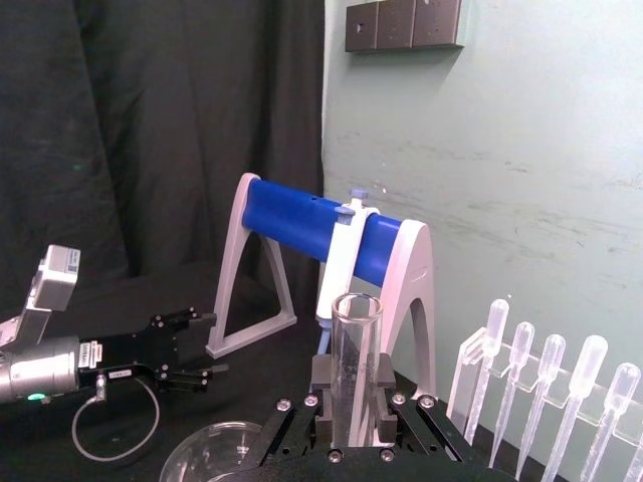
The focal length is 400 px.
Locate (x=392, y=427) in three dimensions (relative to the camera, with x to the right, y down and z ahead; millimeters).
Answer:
(24, 62, 132)

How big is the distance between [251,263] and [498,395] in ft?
2.21

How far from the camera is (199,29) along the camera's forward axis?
77.6cm

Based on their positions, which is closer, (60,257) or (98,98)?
(60,257)

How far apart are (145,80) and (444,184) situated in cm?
62.1

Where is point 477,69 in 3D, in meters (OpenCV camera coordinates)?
(0.277, -0.304, 0.692)

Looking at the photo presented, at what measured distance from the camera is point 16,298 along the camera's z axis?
2.438 feet

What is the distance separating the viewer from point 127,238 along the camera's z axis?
0.85m

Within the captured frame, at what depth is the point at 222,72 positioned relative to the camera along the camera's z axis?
830mm

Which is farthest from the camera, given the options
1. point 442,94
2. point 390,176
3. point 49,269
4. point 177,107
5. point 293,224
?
point 390,176

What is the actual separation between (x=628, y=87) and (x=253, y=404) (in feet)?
2.23

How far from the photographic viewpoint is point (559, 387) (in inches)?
12.17

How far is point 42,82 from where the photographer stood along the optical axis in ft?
2.12

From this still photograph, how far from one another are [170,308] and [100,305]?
132mm

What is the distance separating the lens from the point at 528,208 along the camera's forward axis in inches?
26.93

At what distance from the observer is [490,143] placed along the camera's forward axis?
2.317 ft

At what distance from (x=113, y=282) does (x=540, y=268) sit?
0.84m

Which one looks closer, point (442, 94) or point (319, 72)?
point (442, 94)

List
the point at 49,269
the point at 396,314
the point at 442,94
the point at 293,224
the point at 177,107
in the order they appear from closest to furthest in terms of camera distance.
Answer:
1. the point at 49,269
2. the point at 396,314
3. the point at 293,224
4. the point at 442,94
5. the point at 177,107

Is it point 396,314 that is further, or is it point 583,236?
point 583,236

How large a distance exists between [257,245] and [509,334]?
0.64 m

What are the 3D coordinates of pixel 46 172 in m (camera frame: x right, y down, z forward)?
(-0.485, -0.124, 0.694)

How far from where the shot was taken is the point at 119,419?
49.5cm
